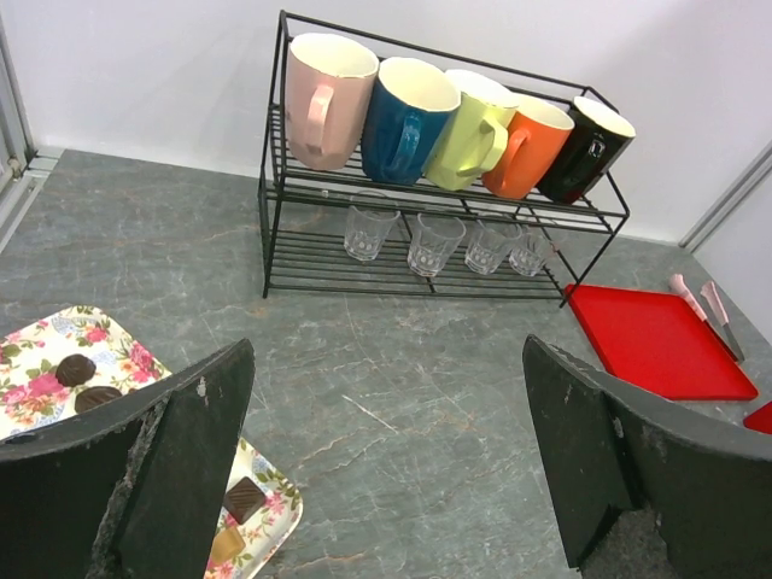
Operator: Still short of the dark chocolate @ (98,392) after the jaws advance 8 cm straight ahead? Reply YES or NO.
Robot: YES
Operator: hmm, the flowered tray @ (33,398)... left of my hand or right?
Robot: Left, as far as I can tell.
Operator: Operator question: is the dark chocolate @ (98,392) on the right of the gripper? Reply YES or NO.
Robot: NO
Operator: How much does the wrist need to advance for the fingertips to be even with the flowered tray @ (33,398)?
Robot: Something like 9.9 cm.
